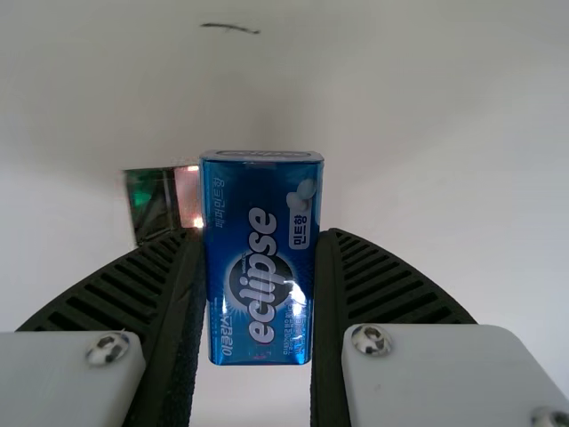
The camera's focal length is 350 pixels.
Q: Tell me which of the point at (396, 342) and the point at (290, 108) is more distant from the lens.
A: point at (290, 108)
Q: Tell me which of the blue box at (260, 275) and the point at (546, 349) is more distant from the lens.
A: point at (546, 349)
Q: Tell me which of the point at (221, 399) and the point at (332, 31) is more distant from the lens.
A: point at (221, 399)
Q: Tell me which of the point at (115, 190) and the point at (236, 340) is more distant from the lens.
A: point at (115, 190)
